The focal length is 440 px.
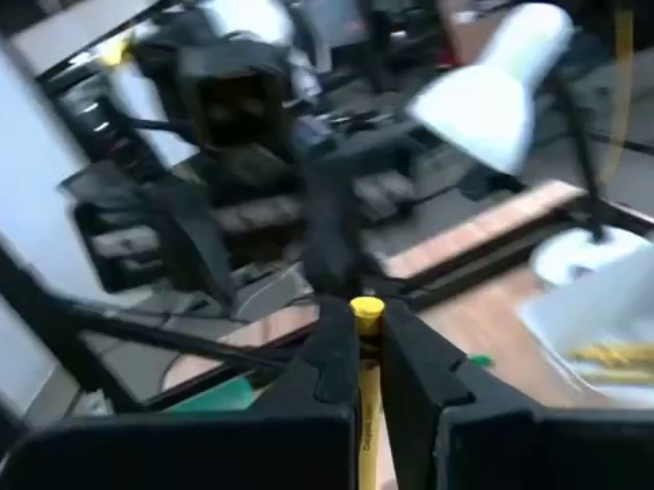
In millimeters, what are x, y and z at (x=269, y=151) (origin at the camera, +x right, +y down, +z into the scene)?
(-32, -52, 247)

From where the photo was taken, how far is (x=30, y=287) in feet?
1.750

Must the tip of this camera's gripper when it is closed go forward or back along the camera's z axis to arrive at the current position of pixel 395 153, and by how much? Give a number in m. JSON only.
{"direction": "forward", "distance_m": 0.139}

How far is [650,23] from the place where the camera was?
2.971m

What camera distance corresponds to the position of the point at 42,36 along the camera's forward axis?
122.97 inches

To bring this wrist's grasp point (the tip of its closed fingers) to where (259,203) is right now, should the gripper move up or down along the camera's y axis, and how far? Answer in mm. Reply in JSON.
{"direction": "up", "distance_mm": 41}

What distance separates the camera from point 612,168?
7.617ft

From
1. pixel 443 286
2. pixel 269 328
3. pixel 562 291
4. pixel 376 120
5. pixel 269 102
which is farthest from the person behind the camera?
pixel 376 120

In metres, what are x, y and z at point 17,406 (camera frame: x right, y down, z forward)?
(-1.888, 0.983, 2.689)

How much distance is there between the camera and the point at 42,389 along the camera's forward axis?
293.6 centimetres

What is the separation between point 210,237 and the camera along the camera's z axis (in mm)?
200

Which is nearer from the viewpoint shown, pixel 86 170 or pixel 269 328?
pixel 269 328

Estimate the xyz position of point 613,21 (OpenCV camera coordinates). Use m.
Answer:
(1.272, -0.995, 1.917)

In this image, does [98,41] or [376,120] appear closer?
[376,120]

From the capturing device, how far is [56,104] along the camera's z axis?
326.9 centimetres

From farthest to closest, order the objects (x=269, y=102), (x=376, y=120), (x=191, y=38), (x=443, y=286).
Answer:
(x=376, y=120)
(x=443, y=286)
(x=191, y=38)
(x=269, y=102)

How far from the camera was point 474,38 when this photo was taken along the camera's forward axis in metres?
2.031

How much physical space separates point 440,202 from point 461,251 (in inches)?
90.43

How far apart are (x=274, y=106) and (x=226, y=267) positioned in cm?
10.0

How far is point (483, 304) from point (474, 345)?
0.074m

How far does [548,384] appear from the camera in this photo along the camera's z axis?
1.423ft

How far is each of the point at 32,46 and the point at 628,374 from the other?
3.937 metres

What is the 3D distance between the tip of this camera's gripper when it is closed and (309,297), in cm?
67.5

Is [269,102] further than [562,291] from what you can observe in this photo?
No

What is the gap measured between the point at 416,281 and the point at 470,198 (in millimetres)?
2244

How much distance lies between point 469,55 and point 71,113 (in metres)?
2.868

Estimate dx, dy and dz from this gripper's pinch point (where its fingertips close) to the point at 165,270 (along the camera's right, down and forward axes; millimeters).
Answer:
(-97, -5, 123)
